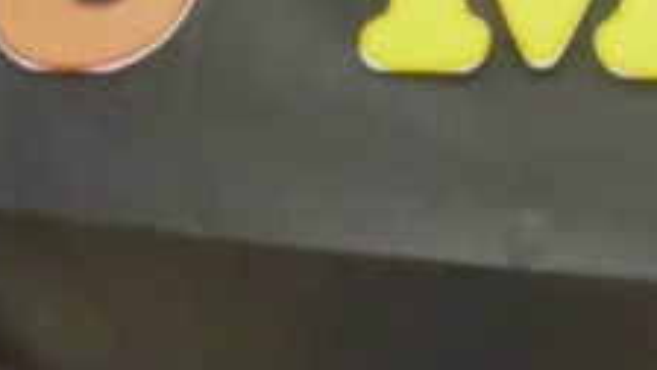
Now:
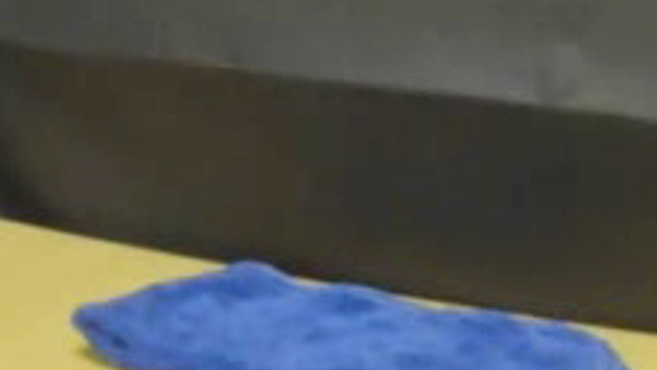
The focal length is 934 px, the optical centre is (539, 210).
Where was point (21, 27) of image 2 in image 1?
[5, 193]
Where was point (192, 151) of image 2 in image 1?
[177, 307]
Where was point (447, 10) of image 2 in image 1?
[417, 175]
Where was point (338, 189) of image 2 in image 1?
[321, 343]
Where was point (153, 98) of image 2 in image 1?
[138, 257]
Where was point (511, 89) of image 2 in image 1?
[480, 248]
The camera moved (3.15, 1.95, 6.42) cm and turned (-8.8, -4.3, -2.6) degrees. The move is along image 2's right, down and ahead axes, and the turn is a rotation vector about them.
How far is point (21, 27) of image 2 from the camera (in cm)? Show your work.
Match in image 1: (5, 193)
Lens distortion: too large to triangulate
Depth ≈ 80.1 cm
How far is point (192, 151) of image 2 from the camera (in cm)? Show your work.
Match in image 1: (177, 307)
Lens distortion: too large to triangulate
Depth ≈ 77.8 cm
